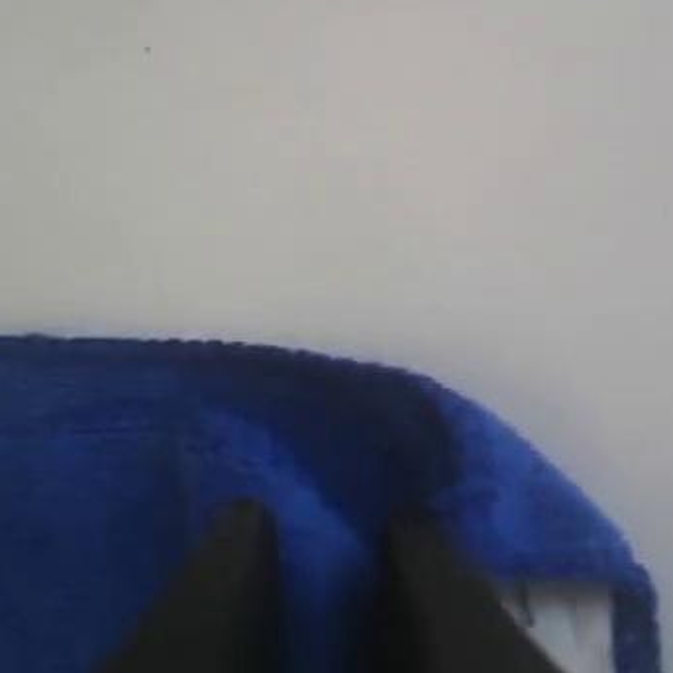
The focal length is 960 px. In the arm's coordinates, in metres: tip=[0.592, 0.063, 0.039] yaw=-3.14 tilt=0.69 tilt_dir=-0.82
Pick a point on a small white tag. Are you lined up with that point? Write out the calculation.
Small white tag: pixel (571, 636)
Where the gripper would land if it went straight down: (428, 552)
Error right in the picture ≈ 0.024 m
Error up in the picture ≈ -0.009 m
Picture right, in the arm's axes = (cos(yaw), sin(yaw)) = (cos(-3.14), sin(-3.14)) = (-1.000, -0.002)
Picture up, in the arm's axes = (-sin(yaw), cos(yaw)) = (0.002, -1.000)
Move = error right × picture right + error up × picture up = 0.024 × (-1.000, -0.002) + (-0.009) × (0.002, -1.000) = (-0.024, 0.009) m
New position = tip + move = (0.592, 0.063) + (-0.024, 0.009) = (0.568, 0.072) m
Distance to move = √((-0.024)² + 0.009²) = 0.026 m
Lined up (within 0.02 m)? 0.026 ≥ 0.02, so no
